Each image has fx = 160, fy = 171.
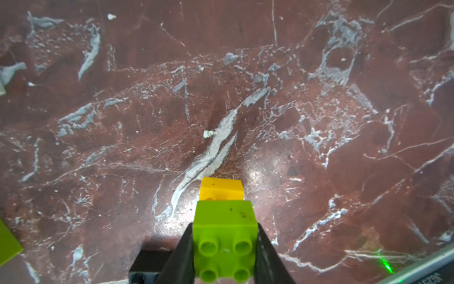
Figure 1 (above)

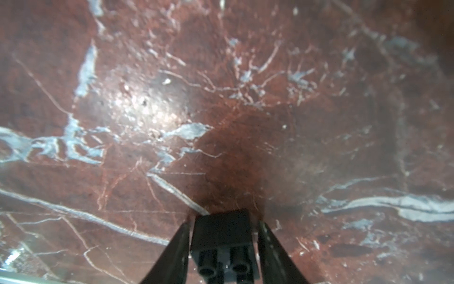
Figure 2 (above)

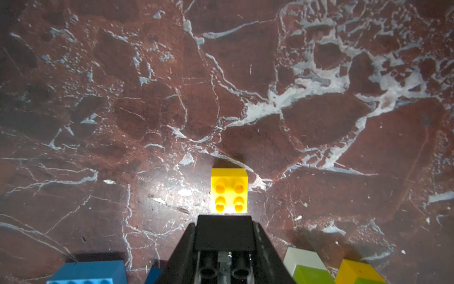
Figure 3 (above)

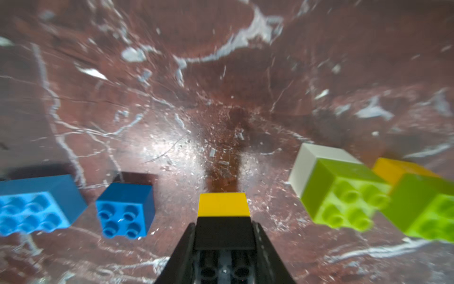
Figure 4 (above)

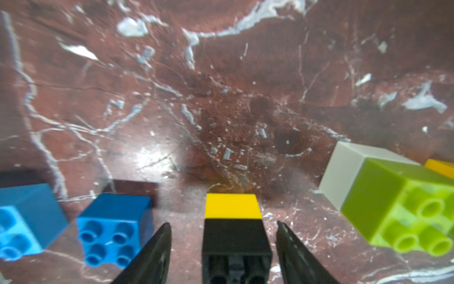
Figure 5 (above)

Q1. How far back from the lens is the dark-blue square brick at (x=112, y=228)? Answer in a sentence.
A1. Measured from the camera, the dark-blue square brick at (x=112, y=228) is 8.7cm away.

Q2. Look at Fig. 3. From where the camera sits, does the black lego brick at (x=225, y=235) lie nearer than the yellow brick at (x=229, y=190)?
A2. yes

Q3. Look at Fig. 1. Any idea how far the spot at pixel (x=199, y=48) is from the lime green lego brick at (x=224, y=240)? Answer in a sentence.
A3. The Euclidean distance from the spot at pixel (x=199, y=48) to the lime green lego brick at (x=224, y=240) measures 11.5cm.

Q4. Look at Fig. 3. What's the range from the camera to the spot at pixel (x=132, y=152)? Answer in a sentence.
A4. The distance between the camera and the spot at pixel (x=132, y=152) comes out to 15.0cm.

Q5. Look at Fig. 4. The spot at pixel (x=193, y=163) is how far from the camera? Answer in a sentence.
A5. The spot at pixel (x=193, y=163) lies at roughly 12.2cm from the camera.

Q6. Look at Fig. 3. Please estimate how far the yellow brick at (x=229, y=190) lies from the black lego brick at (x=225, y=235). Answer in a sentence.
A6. Taking depth into account, the yellow brick at (x=229, y=190) and the black lego brick at (x=225, y=235) are 5.7cm apart.

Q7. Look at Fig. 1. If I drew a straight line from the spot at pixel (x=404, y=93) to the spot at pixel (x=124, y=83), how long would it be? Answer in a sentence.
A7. The spot at pixel (x=404, y=93) and the spot at pixel (x=124, y=83) are 21.7cm apart.

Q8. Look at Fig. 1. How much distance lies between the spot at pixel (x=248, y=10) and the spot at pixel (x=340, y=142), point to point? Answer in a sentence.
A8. Taking depth into account, the spot at pixel (x=248, y=10) and the spot at pixel (x=340, y=142) are 11.9cm apart.

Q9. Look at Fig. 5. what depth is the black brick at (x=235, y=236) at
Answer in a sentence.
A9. As far as I can tell, the black brick at (x=235, y=236) is 7.4cm from the camera.

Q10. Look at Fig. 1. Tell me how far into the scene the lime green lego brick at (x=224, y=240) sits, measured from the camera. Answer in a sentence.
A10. The range from the camera to the lime green lego brick at (x=224, y=240) is 7.4cm.

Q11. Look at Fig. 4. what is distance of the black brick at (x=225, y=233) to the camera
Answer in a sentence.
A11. The black brick at (x=225, y=233) lies at roughly 8.1cm from the camera.

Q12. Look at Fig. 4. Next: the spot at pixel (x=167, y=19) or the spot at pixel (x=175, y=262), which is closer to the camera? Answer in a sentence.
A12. Of the spot at pixel (x=167, y=19) and the spot at pixel (x=175, y=262), the shallower in depth is the spot at pixel (x=175, y=262).

